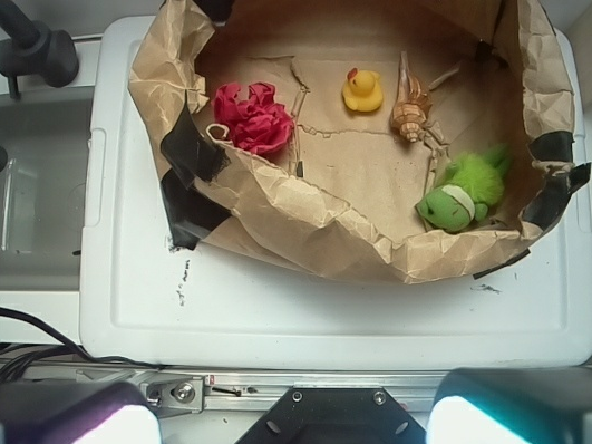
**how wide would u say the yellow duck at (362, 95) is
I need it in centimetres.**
I'd say 3.1 centimetres.

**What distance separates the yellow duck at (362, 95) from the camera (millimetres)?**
Maybe 288 millimetres.

